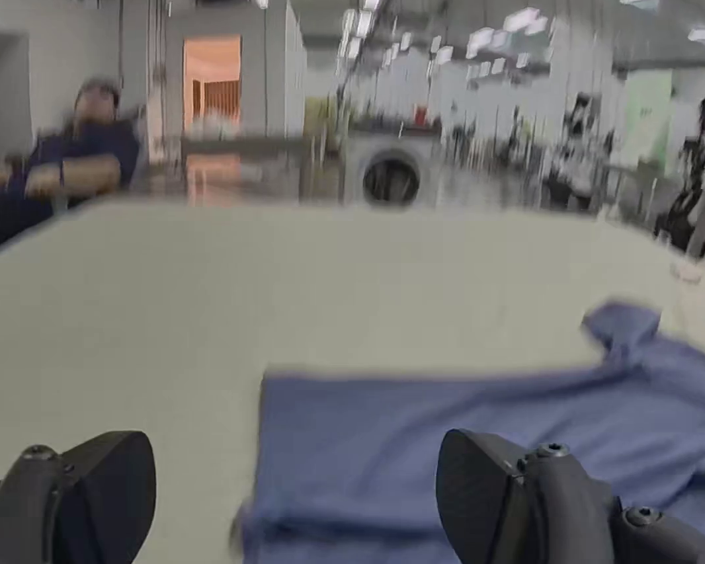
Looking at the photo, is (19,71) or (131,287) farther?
(19,71)

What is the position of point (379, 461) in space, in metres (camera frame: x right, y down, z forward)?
(0.028, 0.156, 0.305)

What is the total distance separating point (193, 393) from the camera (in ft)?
1.16

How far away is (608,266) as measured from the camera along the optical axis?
0.81m

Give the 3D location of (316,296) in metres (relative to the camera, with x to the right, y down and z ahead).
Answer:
(-0.055, 0.023, 0.577)

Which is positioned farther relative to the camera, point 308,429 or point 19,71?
point 19,71

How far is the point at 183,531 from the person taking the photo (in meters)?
0.22

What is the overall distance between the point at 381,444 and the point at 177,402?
20.4 cm

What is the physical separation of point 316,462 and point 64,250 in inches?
28.26

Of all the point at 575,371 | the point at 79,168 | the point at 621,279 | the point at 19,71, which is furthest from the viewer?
the point at 19,71

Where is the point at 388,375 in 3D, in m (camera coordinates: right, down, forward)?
(0.042, 0.106, 0.417)

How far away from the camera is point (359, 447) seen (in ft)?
1.04

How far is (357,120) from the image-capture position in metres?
2.08

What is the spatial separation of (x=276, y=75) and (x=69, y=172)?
6.26m

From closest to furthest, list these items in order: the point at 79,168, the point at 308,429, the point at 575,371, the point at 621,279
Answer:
the point at 308,429, the point at 575,371, the point at 621,279, the point at 79,168

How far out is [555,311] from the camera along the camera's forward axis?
58.6 centimetres

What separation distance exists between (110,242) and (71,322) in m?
0.35

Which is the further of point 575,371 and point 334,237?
point 334,237

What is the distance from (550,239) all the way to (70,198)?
1497 mm

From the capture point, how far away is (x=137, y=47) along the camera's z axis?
4944mm

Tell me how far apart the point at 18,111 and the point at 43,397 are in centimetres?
580.7

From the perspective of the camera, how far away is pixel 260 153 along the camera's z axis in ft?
6.77

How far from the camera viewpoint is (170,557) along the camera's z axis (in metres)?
0.20
